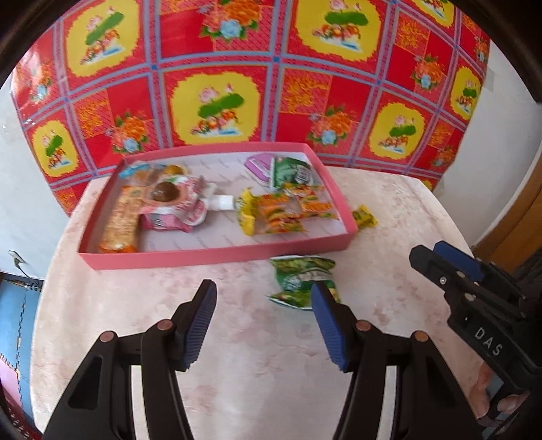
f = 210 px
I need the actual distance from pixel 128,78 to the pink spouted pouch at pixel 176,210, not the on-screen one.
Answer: 19.2 cm
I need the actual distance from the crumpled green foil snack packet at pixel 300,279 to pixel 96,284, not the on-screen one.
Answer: 19.9 cm
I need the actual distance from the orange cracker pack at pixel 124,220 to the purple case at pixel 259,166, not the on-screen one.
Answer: 17.6 cm
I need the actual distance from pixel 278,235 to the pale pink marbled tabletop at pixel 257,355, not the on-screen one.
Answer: 11.3 cm
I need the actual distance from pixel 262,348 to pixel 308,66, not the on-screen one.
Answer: 30.5 cm
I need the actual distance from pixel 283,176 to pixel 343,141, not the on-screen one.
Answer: 14.1 cm
